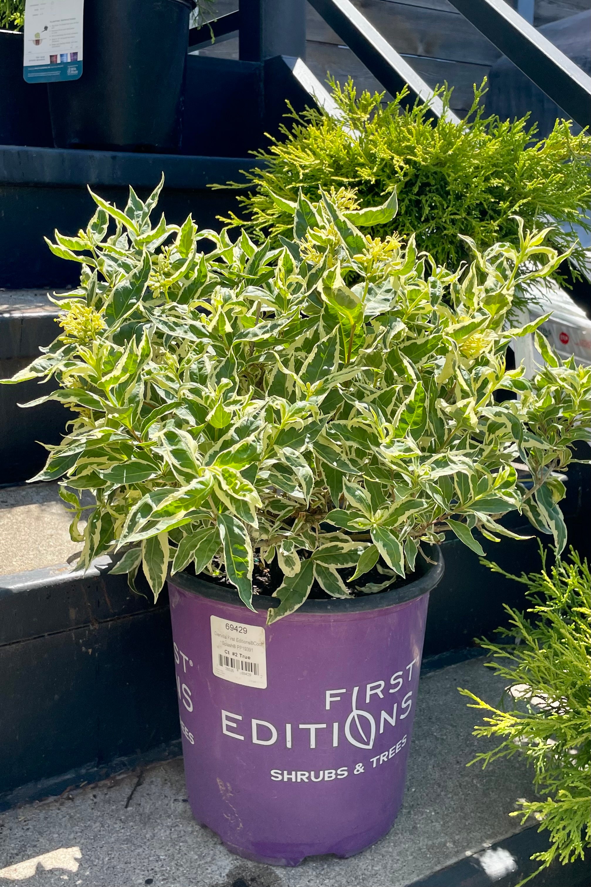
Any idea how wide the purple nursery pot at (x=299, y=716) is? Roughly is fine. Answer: 240 mm
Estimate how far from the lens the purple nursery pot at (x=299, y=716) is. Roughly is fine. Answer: 1066 mm
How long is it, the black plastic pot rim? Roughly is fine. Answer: 235 mm
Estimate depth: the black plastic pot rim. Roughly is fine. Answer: 1042 mm
